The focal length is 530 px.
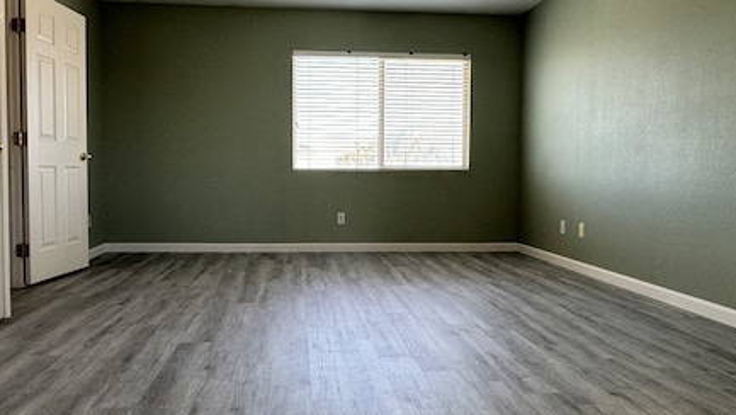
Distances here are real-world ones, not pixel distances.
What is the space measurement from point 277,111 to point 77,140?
2021 millimetres

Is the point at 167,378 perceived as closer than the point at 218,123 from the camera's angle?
Yes

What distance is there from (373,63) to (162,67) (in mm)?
2257

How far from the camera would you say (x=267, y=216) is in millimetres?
5721

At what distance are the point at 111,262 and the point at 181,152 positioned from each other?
53.9 inches

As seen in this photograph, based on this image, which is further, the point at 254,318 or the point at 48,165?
the point at 48,165

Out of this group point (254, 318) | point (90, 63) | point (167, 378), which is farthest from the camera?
point (90, 63)

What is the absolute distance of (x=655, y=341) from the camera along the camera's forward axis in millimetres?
2806

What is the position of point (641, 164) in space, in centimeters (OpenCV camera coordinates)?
(198, -32, 398)

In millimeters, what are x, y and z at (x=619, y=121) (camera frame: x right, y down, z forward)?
(1941, -670, 4237)

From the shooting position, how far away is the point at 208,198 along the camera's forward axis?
5624mm

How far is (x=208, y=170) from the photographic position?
562 centimetres

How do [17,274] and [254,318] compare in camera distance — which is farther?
[17,274]

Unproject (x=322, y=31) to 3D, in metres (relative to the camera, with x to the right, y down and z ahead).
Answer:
(-0.51, -1.90, 5.69)

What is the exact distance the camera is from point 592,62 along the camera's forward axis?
4614 mm

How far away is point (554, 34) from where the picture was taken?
527 cm

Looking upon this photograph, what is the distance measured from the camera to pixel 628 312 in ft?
11.1

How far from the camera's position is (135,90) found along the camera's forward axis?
18.0ft

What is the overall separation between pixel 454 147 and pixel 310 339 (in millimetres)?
3826

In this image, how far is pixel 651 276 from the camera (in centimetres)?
384

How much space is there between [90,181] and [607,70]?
483cm

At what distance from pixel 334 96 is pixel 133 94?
2.13 m

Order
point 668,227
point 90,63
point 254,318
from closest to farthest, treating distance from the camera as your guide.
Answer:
1. point 254,318
2. point 668,227
3. point 90,63
